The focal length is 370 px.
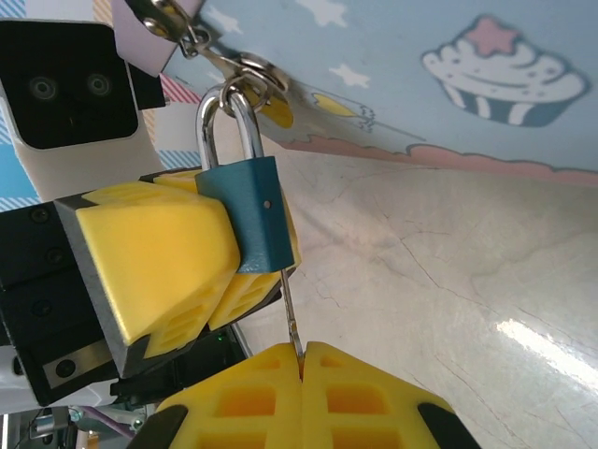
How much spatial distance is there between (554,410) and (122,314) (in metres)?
0.132

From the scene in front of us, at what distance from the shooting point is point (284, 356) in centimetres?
8.3

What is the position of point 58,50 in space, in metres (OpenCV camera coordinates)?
(-0.083, -0.062, 0.128)

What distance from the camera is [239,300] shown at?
0.368 feet

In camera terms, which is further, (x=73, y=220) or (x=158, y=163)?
(x=158, y=163)

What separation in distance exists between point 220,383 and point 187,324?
0.030 meters

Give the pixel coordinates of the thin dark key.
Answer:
(291,317)

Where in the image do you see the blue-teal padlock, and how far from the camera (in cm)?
(250, 213), 7.8 cm

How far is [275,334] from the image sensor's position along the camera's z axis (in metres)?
0.342

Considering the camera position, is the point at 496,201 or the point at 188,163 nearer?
the point at 496,201

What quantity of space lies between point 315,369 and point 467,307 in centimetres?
9.4

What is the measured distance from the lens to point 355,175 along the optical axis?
0.700ft

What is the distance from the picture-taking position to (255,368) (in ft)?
0.256

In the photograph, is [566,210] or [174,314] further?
[566,210]

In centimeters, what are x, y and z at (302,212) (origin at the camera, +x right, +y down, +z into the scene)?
(0.6, -1.0, 28.0)

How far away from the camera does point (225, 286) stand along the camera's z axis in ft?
0.287

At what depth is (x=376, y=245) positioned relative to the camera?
0.649ft

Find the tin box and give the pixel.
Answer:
(421, 65)

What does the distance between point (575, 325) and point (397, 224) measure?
0.279 ft

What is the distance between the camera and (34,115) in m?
0.128
